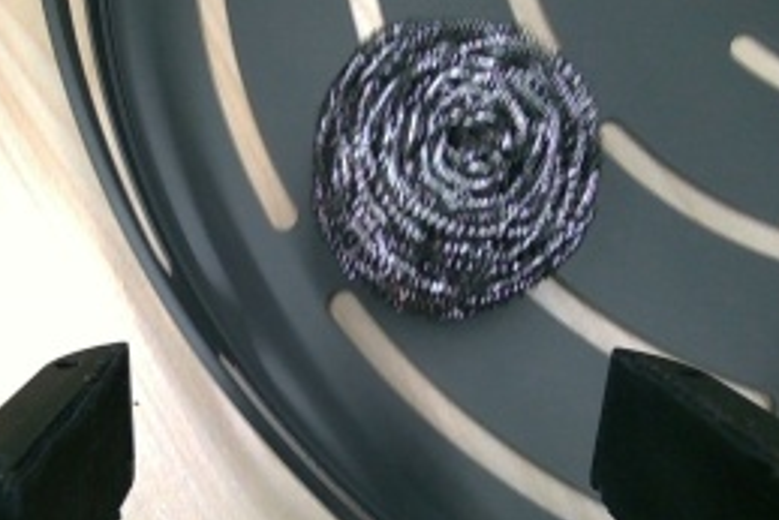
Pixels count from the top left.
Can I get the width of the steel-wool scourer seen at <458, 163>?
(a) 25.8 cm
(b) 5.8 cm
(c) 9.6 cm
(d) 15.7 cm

b

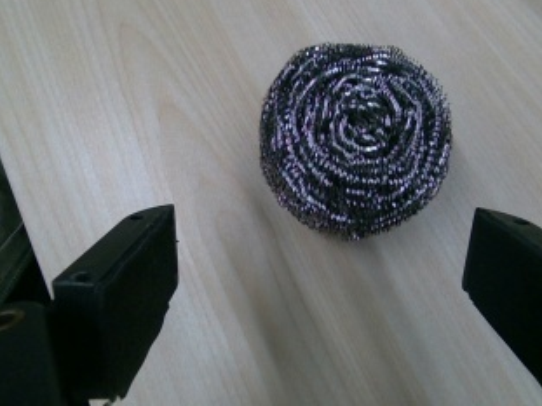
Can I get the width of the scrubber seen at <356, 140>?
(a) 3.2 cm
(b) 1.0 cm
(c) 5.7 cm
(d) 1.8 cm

c

